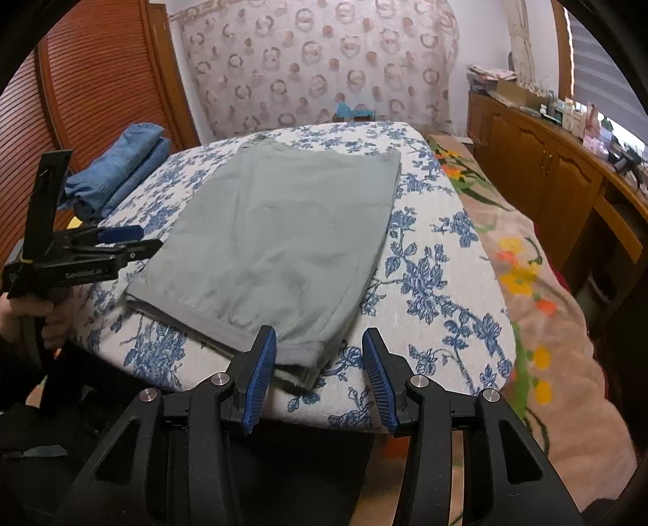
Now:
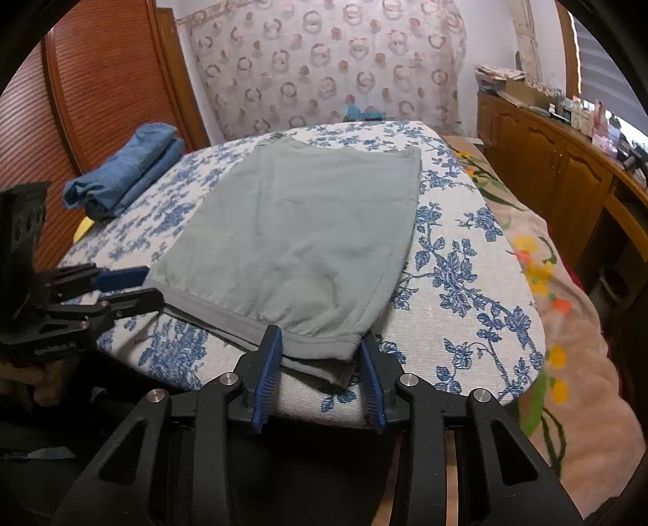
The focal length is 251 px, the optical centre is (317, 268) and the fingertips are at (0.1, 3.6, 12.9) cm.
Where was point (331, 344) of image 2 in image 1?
[295, 350]
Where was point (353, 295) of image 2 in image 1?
[320, 302]
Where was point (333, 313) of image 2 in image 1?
[299, 320]
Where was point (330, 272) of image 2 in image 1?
[300, 279]
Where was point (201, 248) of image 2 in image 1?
[181, 252]
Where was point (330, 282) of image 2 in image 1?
[299, 289]
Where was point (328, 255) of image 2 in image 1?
[299, 262]
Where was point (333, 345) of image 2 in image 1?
[298, 352]
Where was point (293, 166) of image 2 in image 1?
[274, 169]
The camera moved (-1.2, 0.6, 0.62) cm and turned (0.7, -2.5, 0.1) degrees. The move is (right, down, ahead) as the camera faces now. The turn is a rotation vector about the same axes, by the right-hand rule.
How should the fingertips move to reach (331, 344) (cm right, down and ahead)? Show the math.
Same point in image 1: (295, 350)
Lens distortion: small
Corrected for the turn = (295, 350) rotated by (-0.7, 2.5, -0.1) degrees = (306, 353)
Parallax in x = 306 - 331 = -25 px
Pixels from centre = 306 - 317 = -11 px
Depth = (focal length * move right - pixels from centre * move ahead) / parallax = (251 * (-1.2) - (-11) * 0.62) / (-25) = (-301.2 - (-6.82)) / (-25) = -294.38 / (-25) = 11.8 cm
Right of the camera = (x - centre x) * depth / focal length = (331 - 317) * 11.8 / 251 = 0.7 cm
Down from the camera = (y - centre y) * depth / focal length = (344 - 268) * 11.8 / 251 = 3.6 cm
Offset = (right, down, depth) - fingertips = (0.7, 3.6, 11.8) - (0.1, 3.6, 12.9) = (0.6, 0.0, -1.1) cm
Between the fingers? yes
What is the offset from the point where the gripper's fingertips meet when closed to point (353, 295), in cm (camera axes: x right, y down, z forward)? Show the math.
Same point in image 1: (320, 302)
Lens distortion: small
Corrected for the turn = (320, 302) rotated by (-0.7, 2.5, -0.1) degrees = (331, 305)
Parallax in x = 331 - 353 = -22 px
Pixels from centre = 331 - 317 = 14 px
Depth = (focal length * move right - pixels from centre * move ahead) / parallax = (251 * (-1.2) - 14 * 0.62) / (-22) = (-301.2 - 8.68) / (-22) = -309.88 / (-22) = 14.1 cm
Right of the camera = (x - centre x) * depth / focal length = (353 - 317) * 14.1 / 251 = 2.0 cm
Down from the camera = (y - centre y) * depth / focal length = (295 - 268) * 14.1 / 251 = 1.5 cm
Offset = (right, down, depth) - fingertips = (2.0, 1.5, 14.1) - (0.1, 3.6, 12.9) = (1.9, -2.1, 1.2) cm
Between the fingers? no
